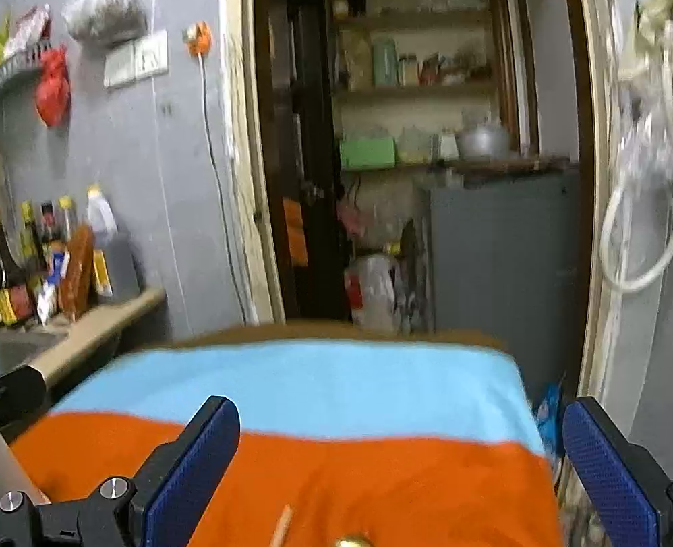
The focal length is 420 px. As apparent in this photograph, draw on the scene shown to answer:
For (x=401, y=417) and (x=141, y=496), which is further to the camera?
(x=401, y=417)

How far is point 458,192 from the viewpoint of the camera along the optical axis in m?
1.040

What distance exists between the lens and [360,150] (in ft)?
6.016

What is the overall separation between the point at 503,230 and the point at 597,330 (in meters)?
0.403

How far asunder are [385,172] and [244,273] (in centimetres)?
133.7

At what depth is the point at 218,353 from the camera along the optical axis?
51.0cm

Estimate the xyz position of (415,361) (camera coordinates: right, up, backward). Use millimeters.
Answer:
(85, -96, -440)

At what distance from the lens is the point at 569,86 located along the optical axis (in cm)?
110.9

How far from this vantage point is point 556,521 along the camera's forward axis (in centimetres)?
24.3

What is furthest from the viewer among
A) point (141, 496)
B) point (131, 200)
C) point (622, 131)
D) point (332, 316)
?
point (332, 316)

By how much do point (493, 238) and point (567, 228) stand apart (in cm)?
23.2

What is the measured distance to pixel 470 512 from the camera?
248 mm

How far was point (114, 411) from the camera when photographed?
0.398 metres

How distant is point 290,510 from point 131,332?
0.799 meters

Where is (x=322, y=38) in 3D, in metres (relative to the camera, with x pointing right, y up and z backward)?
(-0.083, 0.925, -1.455)

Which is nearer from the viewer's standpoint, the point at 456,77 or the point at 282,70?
the point at 282,70

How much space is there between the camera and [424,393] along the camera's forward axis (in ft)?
1.277

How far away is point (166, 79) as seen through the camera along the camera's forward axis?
73.0 centimetres

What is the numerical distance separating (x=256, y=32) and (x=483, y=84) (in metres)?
1.405

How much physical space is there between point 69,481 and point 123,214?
26.05 inches

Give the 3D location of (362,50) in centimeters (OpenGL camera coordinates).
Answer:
(9.5, 109.3, -182.9)

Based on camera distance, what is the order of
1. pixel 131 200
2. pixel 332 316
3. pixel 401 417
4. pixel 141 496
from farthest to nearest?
pixel 332 316, pixel 131 200, pixel 401 417, pixel 141 496

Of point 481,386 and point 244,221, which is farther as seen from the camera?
point 244,221
